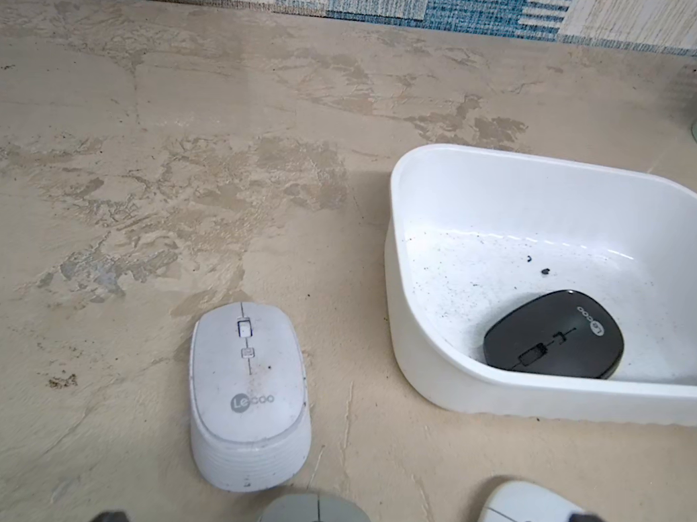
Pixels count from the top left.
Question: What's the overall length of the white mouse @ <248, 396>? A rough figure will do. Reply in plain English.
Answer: My estimate is 0.09 metres.

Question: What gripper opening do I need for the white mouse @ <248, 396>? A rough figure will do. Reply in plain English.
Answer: My estimate is 0.05 metres.

